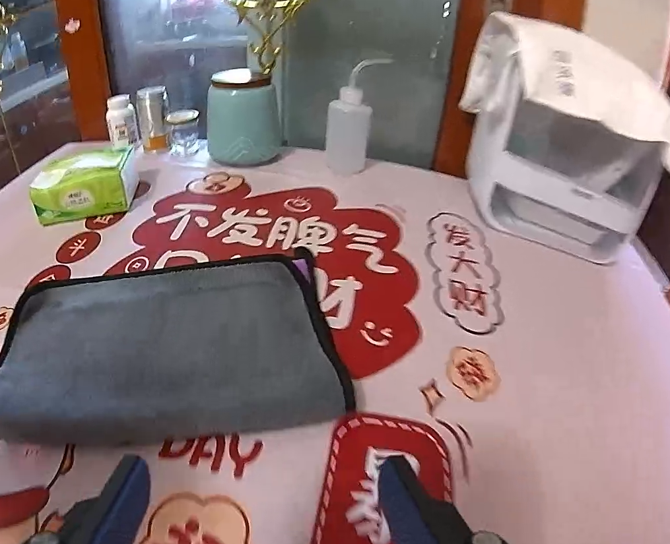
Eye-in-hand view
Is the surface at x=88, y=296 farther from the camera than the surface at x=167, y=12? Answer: No.
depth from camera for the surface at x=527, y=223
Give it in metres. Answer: 0.527 m.
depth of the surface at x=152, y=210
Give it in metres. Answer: 0.484 m.
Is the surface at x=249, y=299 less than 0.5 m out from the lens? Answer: Yes.
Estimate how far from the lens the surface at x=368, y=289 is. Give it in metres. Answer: 0.402 m.
